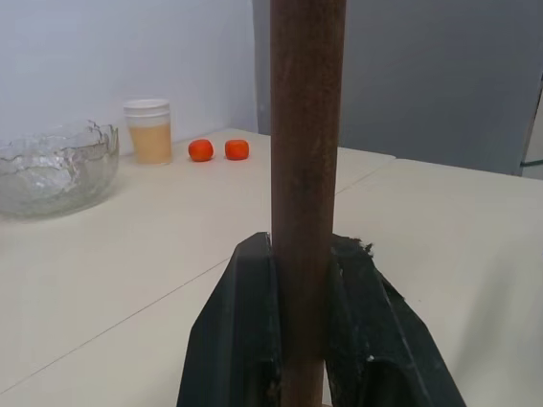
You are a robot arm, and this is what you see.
### What's the distance from my viewpoint to the surface at [330, 32], in centimetres?
Its depth is about 6.5 centimetres.

### What distance is there between the surface at [136, 180] and the surface at [169, 307], in centimetres?
That's roughly 32.8 centimetres.

### Give the 3D distance separating the surface at [330, 32] and the surface at [237, 79]. [centimetres]
About 86.9 centimetres.

### nearer the camera? the surface at [237, 79] or the surface at [169, 307]
It's the surface at [169, 307].

### Measure the surface at [321, 275] to the surface at [328, 223], straight line. [centimetres]
They're about 1.1 centimetres apart.

### Along the viewing direction, how far away is the surface at [200, 359], in centimetres?
The camera is 6.0 centimetres from the surface at [200, 359].

